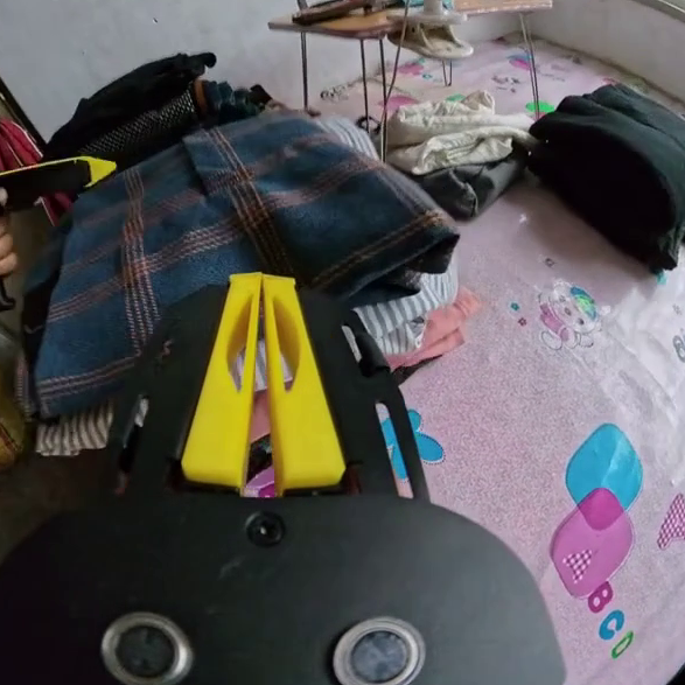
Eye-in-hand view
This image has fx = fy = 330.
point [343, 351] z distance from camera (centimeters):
9
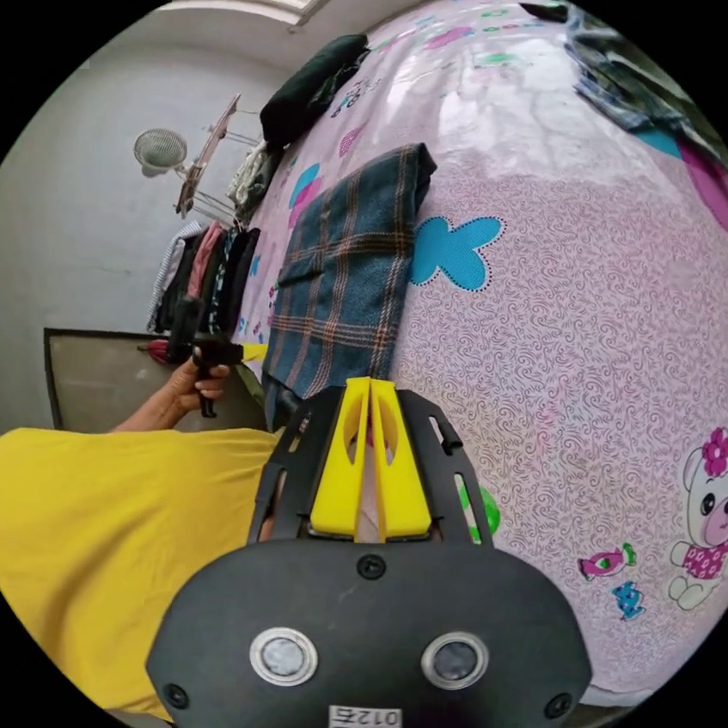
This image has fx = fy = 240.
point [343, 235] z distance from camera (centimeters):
27
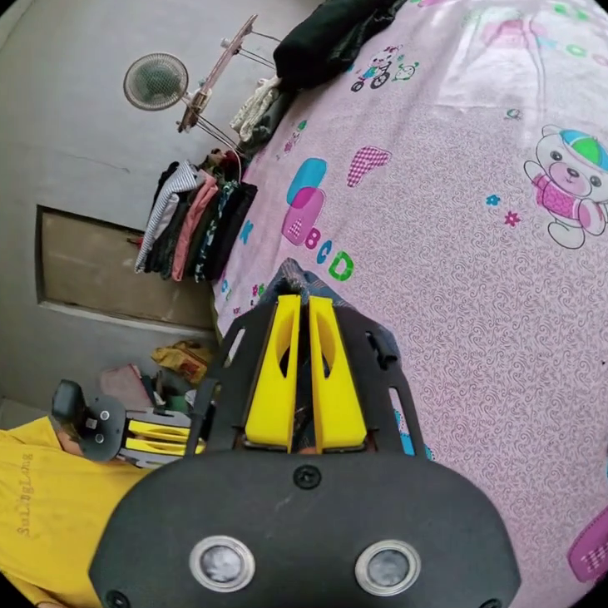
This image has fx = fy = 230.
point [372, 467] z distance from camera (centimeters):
5
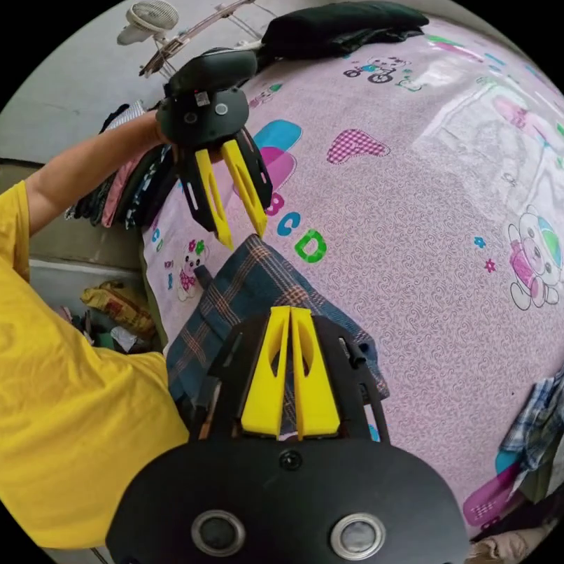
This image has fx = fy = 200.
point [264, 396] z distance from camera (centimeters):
6
